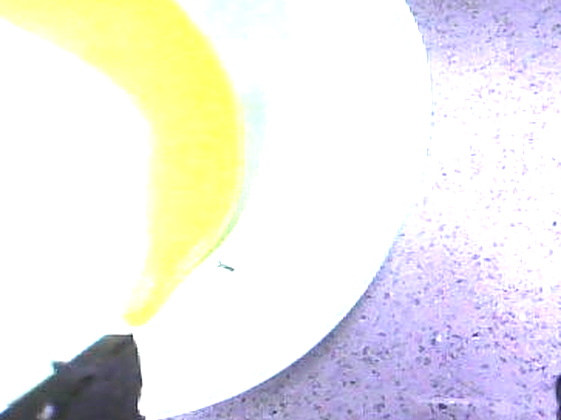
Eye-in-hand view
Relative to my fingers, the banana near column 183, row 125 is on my left.
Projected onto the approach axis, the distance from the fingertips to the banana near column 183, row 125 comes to 15.9 cm.
